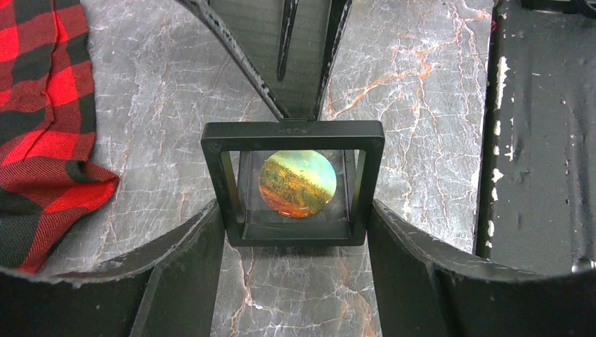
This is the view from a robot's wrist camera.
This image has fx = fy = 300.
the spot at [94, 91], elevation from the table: 0.000 m
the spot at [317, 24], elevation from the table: 0.080 m
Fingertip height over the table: 0.032 m
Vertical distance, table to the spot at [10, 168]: 0.032 m
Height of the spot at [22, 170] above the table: 0.033 m
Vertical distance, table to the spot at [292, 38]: 0.079 m
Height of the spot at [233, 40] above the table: 0.087 m
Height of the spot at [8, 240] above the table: 0.045 m
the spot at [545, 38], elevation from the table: 0.000 m
